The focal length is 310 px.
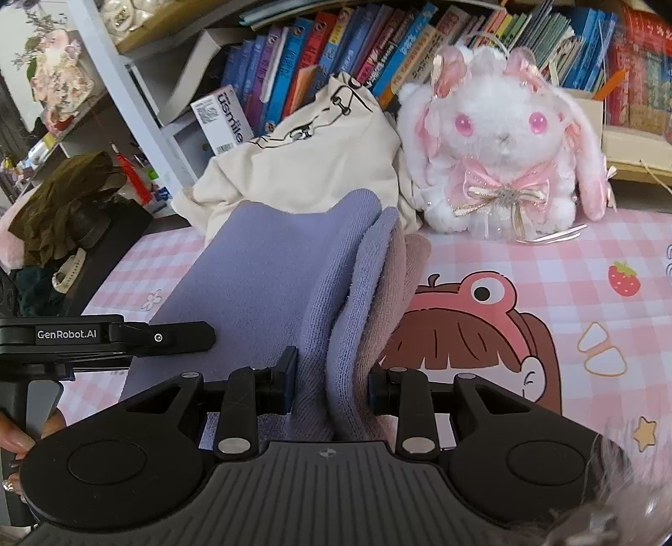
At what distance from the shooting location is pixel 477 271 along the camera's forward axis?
9.80 inches

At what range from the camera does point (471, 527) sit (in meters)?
0.033

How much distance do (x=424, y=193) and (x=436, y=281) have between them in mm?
84

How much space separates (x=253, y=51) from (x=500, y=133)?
13.14 inches

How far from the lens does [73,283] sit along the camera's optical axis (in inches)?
18.39

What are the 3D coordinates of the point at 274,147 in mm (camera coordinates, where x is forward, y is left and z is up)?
(360, 61, 163)

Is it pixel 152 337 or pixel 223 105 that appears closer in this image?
pixel 152 337

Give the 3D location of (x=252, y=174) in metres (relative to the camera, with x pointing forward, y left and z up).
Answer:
(0.364, 0.089, 0.130)

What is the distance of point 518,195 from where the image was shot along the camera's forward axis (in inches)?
8.76

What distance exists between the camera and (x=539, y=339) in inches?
7.39

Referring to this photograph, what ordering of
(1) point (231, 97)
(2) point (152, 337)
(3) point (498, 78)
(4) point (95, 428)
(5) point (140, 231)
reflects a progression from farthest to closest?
1. (5) point (140, 231)
2. (1) point (231, 97)
3. (3) point (498, 78)
4. (2) point (152, 337)
5. (4) point (95, 428)

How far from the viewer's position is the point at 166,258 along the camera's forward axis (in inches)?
17.78

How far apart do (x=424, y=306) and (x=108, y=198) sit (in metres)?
0.652

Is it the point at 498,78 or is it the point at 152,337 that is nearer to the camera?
the point at 152,337

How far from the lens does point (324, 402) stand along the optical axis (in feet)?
0.407

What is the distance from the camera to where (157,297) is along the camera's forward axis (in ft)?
1.262

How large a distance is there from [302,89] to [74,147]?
639mm

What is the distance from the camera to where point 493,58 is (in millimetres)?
168

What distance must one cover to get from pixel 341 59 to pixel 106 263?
53.4 centimetres

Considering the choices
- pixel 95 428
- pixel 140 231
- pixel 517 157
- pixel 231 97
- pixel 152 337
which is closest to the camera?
pixel 95 428

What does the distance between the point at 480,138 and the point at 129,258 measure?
1.921ft

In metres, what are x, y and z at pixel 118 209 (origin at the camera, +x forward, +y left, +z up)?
(0.545, 0.432, 0.147)
